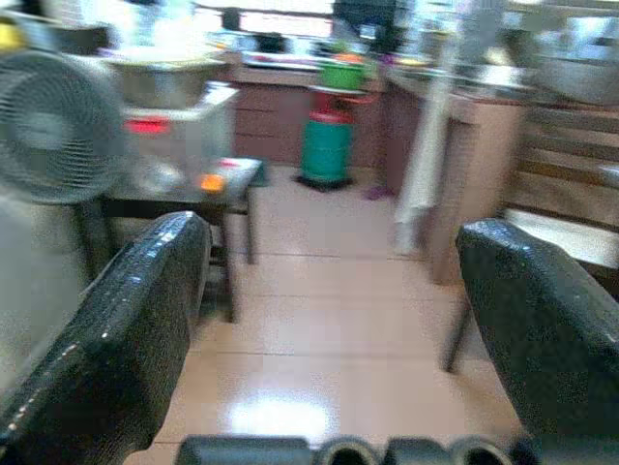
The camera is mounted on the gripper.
Operator: Pick the farther one: the point at [552, 229] or the point at [1, 236].
Robot: the point at [552, 229]
Operator: Calculate the distance from the point at [552, 229] to the point at [1, 236]. Answer in millimetres. Roughly is fine. Say it as you would aloud.
Robot: one thousand three hundred thirty-seven millimetres
Operator: Who is nearer to the camera, the point at [37, 68] or the point at [162, 413]?
Robot: the point at [162, 413]
Operator: What is the true 3D distance from the point at [162, 413] to the point at [162, 387] in millimetres? Roughly is fine. Say it as you would aloud.
Robot: six millimetres
Operator: Tell me the distance from the camera to the point at [71, 58]. Answer in millimetres. Roughly is fine. Say it as you would aloud.
Robot: six hundred forty-six millimetres
Operator: From the camera's viewpoint, is the point at [162, 387] closer in than the point at [197, 78]? Yes or no?
Robot: yes
